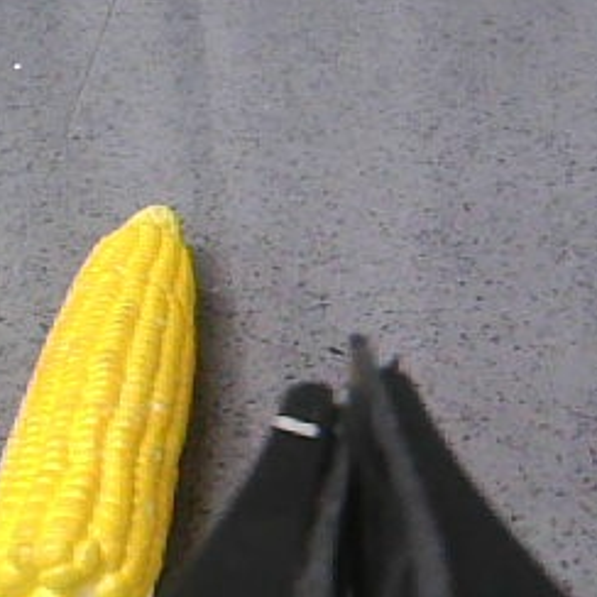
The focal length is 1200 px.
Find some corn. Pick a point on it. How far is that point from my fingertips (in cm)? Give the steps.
Where the fingertips would meet: pixel (363, 471), depth ≈ 11.7 cm
Corn: pixel (77, 517), depth ≈ 29.2 cm
Ahead = object depth - fingertip depth = 29.2 - 11.7 = 17.5 cm
Right of the fingertips ≈ -6.5 cm
Down from the fingertips ≈ 5.9 cm
Total distance = √(ahead² + right² + down²) = √(17.5² + (-6.5)² + 5.9²) = 19.6 cm
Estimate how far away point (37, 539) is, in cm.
28.8
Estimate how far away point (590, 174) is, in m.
0.49
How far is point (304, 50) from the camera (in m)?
0.60
